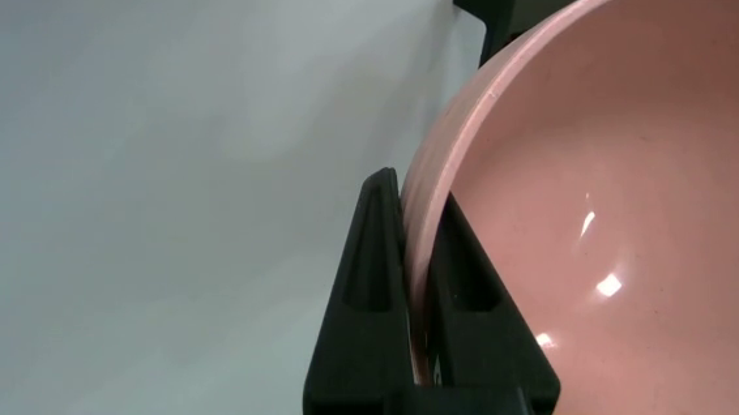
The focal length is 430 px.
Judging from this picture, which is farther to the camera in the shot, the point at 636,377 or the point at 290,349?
the point at 290,349

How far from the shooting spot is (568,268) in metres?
0.166

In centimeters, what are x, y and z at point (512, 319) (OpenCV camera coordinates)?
(2.5, 2.0, 7.5)

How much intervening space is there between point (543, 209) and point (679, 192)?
0.173ft

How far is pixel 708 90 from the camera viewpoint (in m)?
0.135

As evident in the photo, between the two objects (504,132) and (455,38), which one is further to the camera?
(455,38)

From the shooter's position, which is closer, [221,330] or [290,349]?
[221,330]

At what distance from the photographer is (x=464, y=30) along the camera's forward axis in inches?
6.88

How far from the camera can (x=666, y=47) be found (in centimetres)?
12.4

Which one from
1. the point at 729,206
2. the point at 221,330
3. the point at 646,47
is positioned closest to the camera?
the point at 646,47

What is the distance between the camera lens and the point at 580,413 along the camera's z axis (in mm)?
152

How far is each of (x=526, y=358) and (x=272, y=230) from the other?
126 mm

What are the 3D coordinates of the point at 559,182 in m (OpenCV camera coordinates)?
(0.071, -0.009, 0.157)

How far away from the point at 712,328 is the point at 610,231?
0.052 meters

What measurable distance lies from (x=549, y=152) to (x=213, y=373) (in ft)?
0.617

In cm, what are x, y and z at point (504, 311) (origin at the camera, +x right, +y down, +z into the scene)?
(2.4, 1.9, 7.6)

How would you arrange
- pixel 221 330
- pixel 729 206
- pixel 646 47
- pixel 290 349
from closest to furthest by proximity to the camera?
pixel 646 47 → pixel 729 206 → pixel 221 330 → pixel 290 349

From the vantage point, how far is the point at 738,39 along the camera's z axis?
0.118 metres

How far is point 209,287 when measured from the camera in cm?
17.1

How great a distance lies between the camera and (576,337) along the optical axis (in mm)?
165

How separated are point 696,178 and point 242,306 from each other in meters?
0.192

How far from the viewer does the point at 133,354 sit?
0.171 metres
